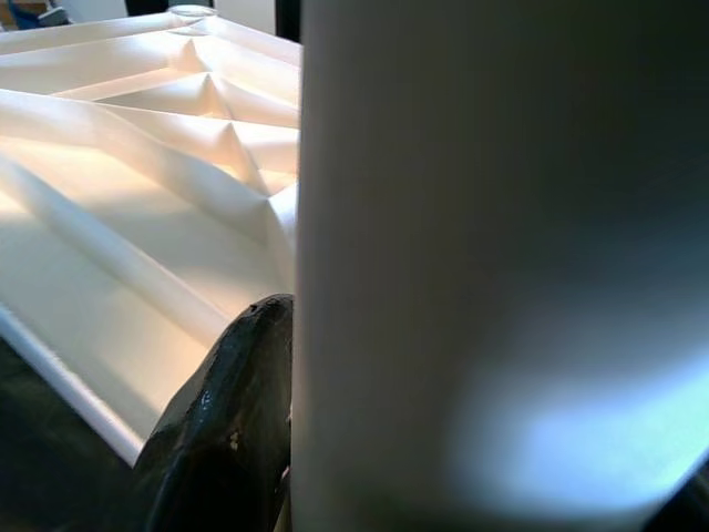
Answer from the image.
the surface at (521, 98) vs the surface at (203, 390) farther: surface at (203, 390)
the surface at (581, 62) depth (centimetres): 4
the surface at (472, 261) depth (centimetres): 5
the surface at (626, 55) distance from lens (centimetres): 4
the surface at (478, 89) distance from lens (centimetres): 4
